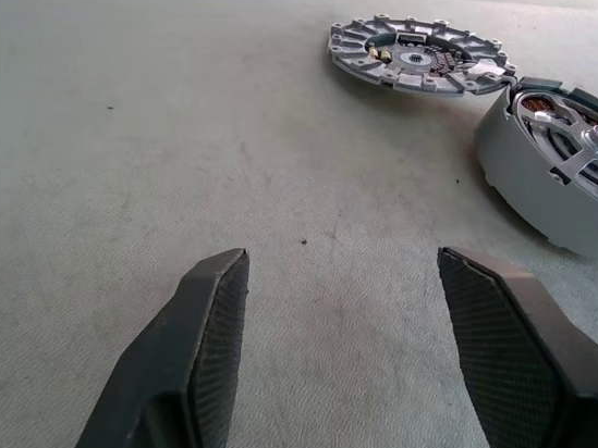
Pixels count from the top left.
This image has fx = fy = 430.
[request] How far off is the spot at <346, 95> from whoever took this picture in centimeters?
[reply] 19.8 centimeters.
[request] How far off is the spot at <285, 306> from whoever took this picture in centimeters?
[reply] 11.6 centimeters.
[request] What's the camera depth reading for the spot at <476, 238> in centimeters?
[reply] 15.8 centimeters.
